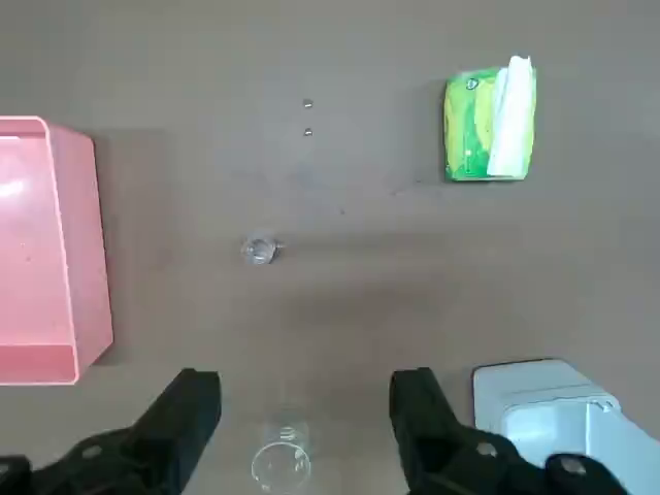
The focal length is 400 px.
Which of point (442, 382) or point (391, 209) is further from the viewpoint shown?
point (442, 382)

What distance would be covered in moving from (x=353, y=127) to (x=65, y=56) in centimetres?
39.0

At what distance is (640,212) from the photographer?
564mm

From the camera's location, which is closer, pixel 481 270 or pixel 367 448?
pixel 481 270

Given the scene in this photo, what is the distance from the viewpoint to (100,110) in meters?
0.532

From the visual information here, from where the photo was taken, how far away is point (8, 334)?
0.582 m

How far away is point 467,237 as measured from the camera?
22.34 inches

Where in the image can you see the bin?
(552, 407)

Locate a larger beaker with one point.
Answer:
[281, 467]

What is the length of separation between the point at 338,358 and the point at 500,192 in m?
0.334

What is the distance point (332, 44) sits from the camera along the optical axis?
521mm

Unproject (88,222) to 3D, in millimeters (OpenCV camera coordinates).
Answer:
(-322, -39, 521)

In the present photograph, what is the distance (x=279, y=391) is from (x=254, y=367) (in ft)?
0.178

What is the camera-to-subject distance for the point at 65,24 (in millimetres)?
513

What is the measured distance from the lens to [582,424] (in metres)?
0.525

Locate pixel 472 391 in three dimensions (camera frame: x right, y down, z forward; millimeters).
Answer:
(214, 214, 609)

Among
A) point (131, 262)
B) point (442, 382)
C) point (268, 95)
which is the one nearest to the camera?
point (268, 95)

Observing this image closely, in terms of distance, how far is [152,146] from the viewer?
1.775 ft

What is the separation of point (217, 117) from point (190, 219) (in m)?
0.145
